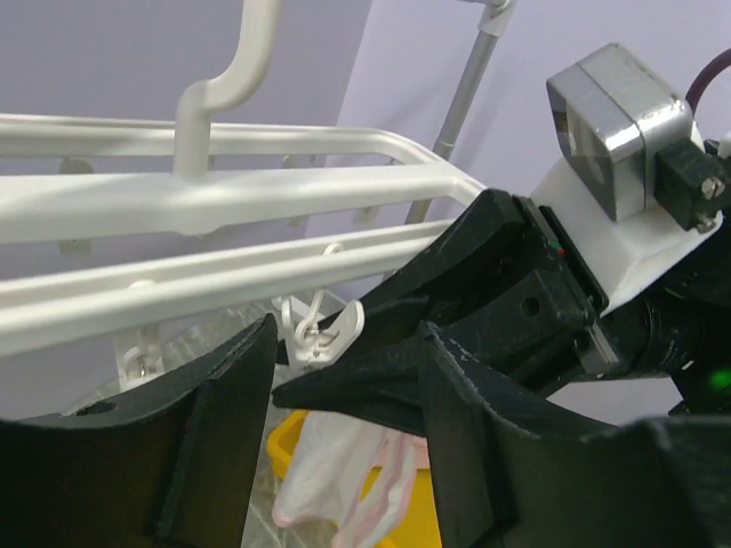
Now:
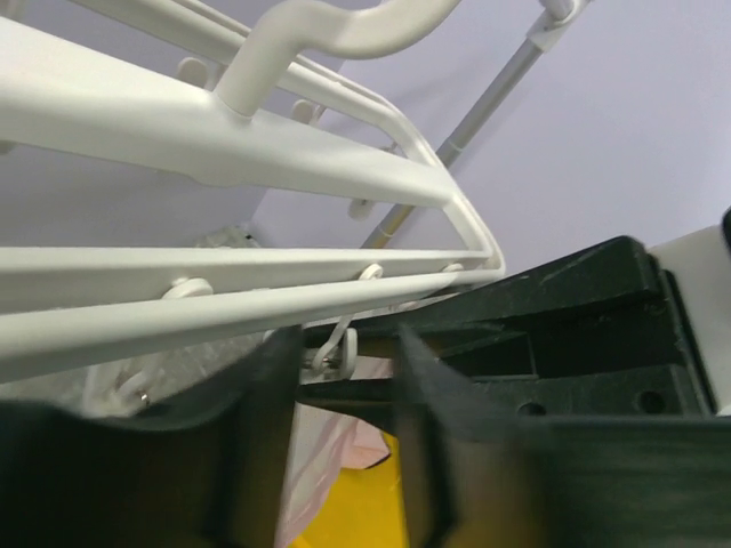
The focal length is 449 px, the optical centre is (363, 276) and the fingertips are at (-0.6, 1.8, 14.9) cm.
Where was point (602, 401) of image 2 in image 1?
[499, 322]
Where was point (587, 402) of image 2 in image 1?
[489, 327]
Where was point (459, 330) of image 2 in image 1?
[388, 310]
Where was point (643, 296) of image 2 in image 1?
[515, 229]
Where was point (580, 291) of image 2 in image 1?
[467, 245]
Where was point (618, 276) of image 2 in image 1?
[487, 221]
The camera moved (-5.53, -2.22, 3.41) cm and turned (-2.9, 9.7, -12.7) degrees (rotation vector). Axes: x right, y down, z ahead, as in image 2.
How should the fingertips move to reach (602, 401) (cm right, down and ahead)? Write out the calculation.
In image 1: (499, 322)
Lens distortion: small
Without the rotation = (499, 322) rotated by (2.9, -9.7, 12.7) degrees = (409, 318)
Parallax in x = 409 - 602 = -193 px
Pixels from centre = 409 - 363 = 46 px
Depth = (focal length * move right - pixels from centre * move ahead) / parallax = (449 * (-5.53) - 46 * 3.41) / (-193) = (-2482.97 - 156.86) / (-193) = -2639.83 / (-193) = 13.7 cm
Right of the camera = (x - centre x) * depth / focal length = (602 - 363) * 13.7 / 449 = 7.3 cm
Down from the camera = (y - centre y) * depth / focal length = (401 - 276) * 13.7 / 449 = 3.8 cm
Offset = (right, down, depth) - fingertips = (7.3, 3.8, 13.7) - (-0.6, 1.8, 14.9) = (7.9, 2.0, -1.2) cm
Between the fingers? no
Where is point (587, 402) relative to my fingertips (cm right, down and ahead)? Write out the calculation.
In image 1: (489, 327)
Lens distortion: small
Without the rotation = (489, 327) rotated by (2.9, -9.7, 12.7) degrees = (399, 320)
Parallax in x = 399 - 587 = -188 px
Pixels from centre = 399 - 363 = 36 px
Depth = (focal length * move right - pixels from centre * move ahead) / parallax = (449 * (-5.53) - 36 * 3.41) / (-188) = (-2482.97 - 122.76) / (-188) = -2605.73 / (-188) = 13.9 cm
Right of the camera = (x - centre x) * depth / focal length = (587 - 363) * 13.9 / 449 = 6.9 cm
Down from the camera = (y - centre y) * depth / focal length = (402 - 276) * 13.9 / 449 = 3.9 cm
Offset = (right, down, depth) - fingertips = (6.9, 3.9, 13.9) - (-0.6, 1.8, 14.9) = (7.5, 2.1, -1.0) cm
Between the fingers? no
